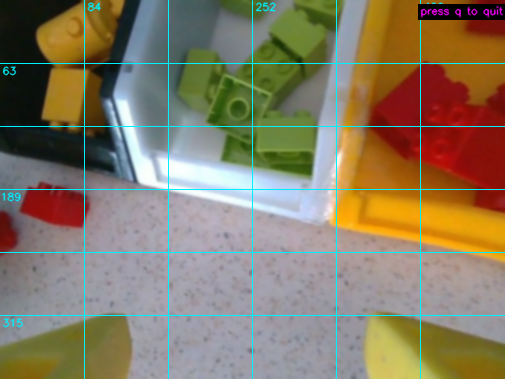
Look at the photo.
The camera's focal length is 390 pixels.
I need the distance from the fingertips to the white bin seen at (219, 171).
13.8 cm
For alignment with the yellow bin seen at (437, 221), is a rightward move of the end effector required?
yes
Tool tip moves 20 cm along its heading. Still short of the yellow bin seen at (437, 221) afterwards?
no
